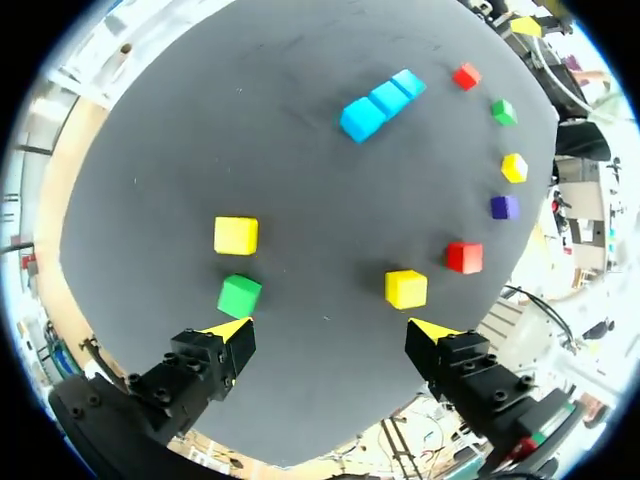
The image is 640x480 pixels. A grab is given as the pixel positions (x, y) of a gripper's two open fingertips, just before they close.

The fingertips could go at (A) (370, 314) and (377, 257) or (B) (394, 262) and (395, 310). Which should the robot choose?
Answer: B

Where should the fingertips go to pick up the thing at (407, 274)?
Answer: [[400, 312], [403, 258]]

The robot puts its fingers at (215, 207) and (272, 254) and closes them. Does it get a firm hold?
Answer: Yes

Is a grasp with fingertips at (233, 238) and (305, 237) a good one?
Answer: No

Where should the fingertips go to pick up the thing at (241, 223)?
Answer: [[214, 233], [267, 235]]

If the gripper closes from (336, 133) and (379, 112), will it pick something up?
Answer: No

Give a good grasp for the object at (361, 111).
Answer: [[342, 101], [375, 151]]

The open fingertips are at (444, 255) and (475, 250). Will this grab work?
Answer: Yes

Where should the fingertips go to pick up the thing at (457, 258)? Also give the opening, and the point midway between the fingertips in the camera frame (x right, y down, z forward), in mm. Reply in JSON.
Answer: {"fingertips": [[448, 235], [470, 274]], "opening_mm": 65, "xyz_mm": [154, 14, 213]}

